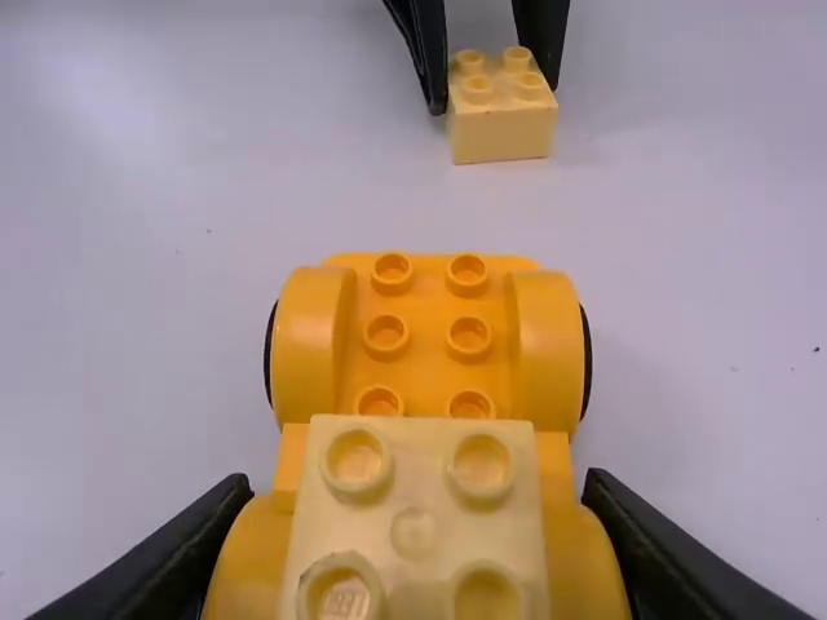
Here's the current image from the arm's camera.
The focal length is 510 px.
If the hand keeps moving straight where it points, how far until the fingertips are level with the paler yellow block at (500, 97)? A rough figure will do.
Roughly 4 inches
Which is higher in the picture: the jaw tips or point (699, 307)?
Point (699, 307)
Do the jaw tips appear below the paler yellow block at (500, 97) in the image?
Yes
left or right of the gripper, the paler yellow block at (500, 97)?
Right
